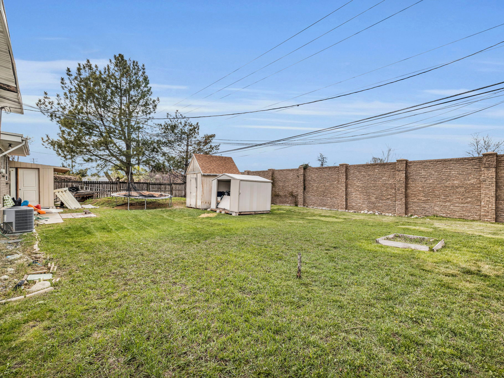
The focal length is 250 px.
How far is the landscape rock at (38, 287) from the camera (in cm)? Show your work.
Endpoints: (26, 290), (50, 282)
Real span ≈ 36.2 cm
Span in pixels = √((50 − 26)² + (290 − 282)²) = 25 px
Distance = focal length × real span / span in pixels = 250 × 36.2 / 25 = 362.0 cm
